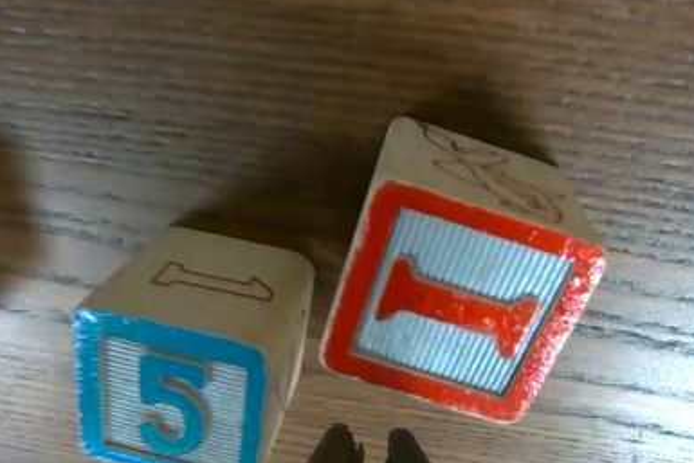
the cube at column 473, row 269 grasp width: 2.9 cm.
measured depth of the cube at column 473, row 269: 7.2 cm.
